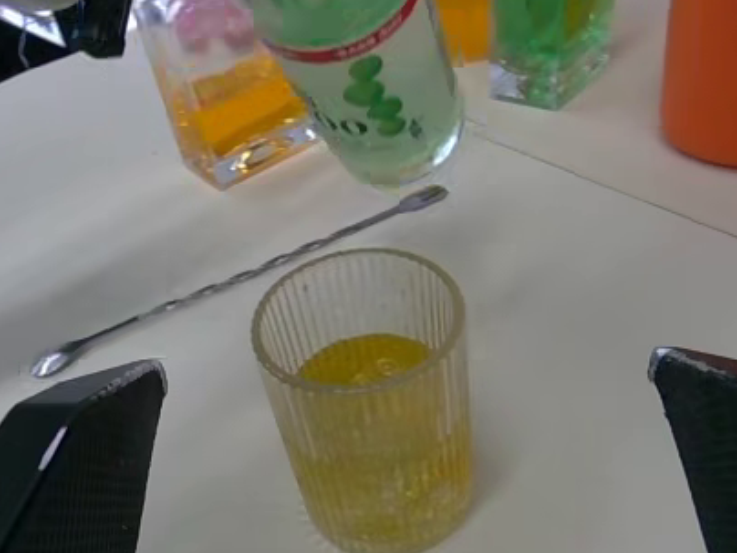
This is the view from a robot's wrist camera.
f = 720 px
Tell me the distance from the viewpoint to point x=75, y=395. About 73 mm.
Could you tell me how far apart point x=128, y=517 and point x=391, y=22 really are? About 213 mm.
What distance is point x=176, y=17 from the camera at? About 426 mm.
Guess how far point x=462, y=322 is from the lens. About 217 mm.
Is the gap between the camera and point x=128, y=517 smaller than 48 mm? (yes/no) No.
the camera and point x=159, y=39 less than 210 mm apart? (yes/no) No.
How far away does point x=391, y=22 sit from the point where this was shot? About 258 mm.
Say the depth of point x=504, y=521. About 269 mm.
